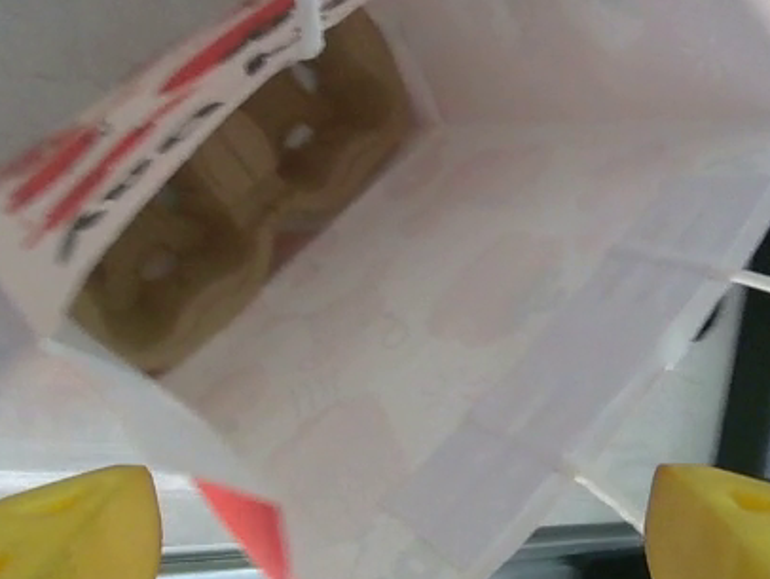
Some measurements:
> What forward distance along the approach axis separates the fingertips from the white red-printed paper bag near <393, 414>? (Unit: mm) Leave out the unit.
119
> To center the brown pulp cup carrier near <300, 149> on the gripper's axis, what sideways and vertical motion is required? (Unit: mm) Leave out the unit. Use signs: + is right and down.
(-51, 66)
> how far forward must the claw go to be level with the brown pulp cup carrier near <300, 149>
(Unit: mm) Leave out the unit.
305
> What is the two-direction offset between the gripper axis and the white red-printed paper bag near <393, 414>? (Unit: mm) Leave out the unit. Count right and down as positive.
(-2, 87)
